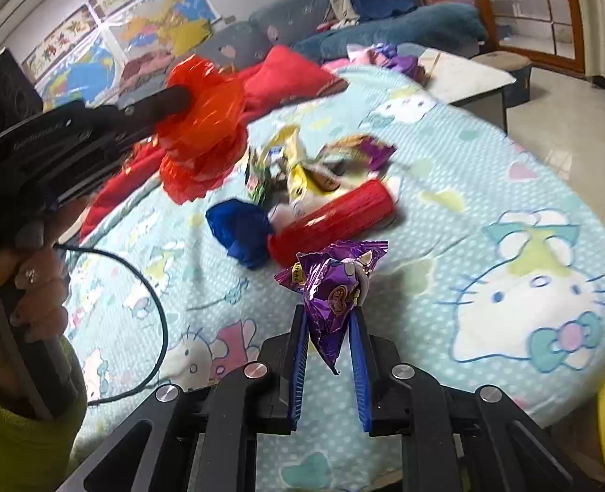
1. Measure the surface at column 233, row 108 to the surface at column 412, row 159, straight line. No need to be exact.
17 centimetres
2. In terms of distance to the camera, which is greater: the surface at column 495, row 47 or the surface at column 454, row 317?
the surface at column 495, row 47
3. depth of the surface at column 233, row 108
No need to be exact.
14 centimetres
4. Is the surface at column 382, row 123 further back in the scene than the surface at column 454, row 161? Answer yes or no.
yes
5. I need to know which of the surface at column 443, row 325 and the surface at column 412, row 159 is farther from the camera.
the surface at column 412, row 159
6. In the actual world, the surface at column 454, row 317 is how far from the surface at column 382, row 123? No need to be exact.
25 centimetres
